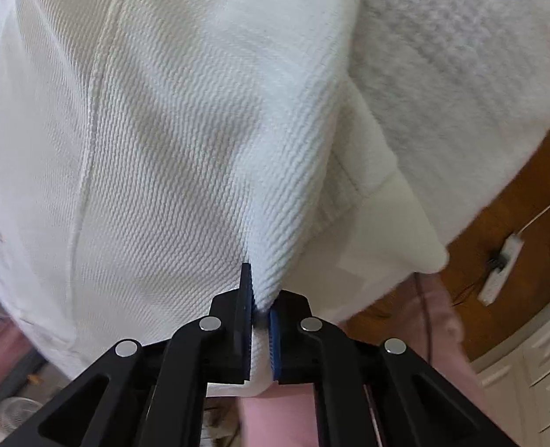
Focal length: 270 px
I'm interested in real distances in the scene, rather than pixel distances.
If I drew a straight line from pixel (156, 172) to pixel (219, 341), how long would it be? 7.3 cm.
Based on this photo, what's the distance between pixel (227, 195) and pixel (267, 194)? 2.0 cm.
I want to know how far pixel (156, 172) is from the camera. 10.5 cm.
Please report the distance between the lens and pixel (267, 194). 9.5 cm.
